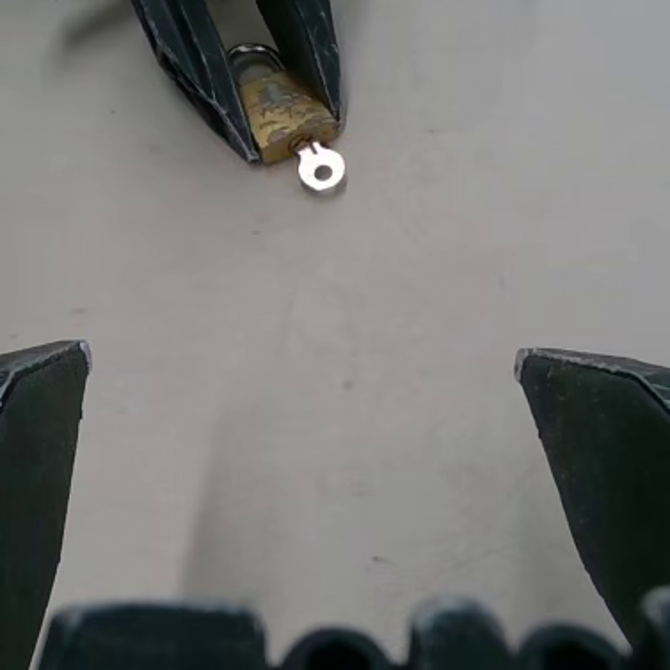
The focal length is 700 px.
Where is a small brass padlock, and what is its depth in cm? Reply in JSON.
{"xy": [292, 123], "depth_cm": 19.0}
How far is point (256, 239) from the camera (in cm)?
18.2
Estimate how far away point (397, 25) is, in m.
0.211
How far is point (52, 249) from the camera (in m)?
0.185
